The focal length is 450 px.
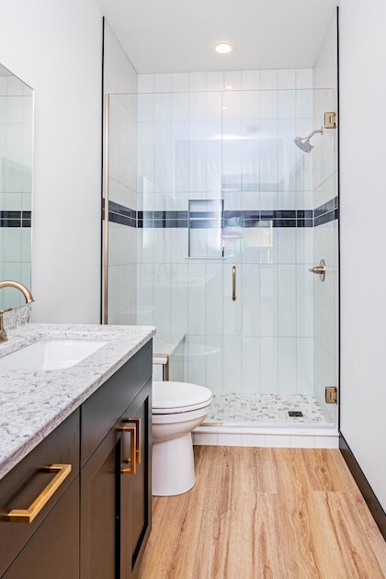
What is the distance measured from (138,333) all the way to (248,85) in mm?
2501

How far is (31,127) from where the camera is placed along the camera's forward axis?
183 centimetres

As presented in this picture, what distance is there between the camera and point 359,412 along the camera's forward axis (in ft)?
7.09

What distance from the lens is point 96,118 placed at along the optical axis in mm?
2635

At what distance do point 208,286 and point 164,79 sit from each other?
1665 millimetres

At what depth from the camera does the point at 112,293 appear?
9.35 ft

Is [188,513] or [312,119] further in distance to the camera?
[312,119]

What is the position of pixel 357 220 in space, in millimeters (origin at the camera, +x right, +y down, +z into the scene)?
(798, -335, 2112)

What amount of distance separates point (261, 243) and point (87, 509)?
2.43 meters

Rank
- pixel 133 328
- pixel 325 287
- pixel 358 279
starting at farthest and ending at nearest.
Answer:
pixel 325 287 > pixel 358 279 > pixel 133 328

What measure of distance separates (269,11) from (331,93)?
582mm

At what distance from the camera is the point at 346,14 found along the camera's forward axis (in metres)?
2.30

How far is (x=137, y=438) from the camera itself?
4.57 ft

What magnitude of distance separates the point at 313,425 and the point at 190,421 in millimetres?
956

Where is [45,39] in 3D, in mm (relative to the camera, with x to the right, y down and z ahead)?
(-622, -1065, 1943)

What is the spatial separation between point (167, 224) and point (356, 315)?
5.07 feet

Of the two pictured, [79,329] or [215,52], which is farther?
[215,52]

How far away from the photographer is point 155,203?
3.23 m

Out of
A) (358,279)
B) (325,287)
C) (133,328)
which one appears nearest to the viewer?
(133,328)

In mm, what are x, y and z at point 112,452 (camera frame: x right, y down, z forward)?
(-205, 422, 1201)

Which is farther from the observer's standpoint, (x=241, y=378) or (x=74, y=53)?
(x=241, y=378)

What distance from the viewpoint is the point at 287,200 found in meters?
3.15

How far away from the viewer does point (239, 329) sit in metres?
3.22
